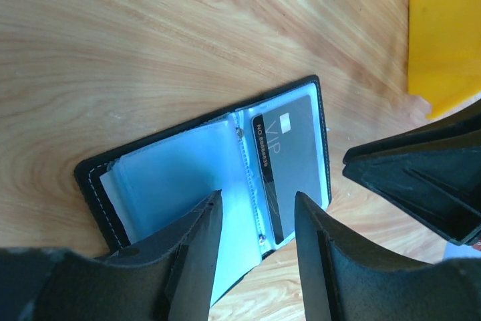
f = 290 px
How long is a straight line from the fingertips to the stitched black cover seen at (90,170) (centimetres)?
~8 cm

Compute the distance along the gripper's forward axis from the finger tips to the yellow bin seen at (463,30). I need it in centimetres.
~18 cm

Should the TCP slide left or right to align with the yellow bin?
Right

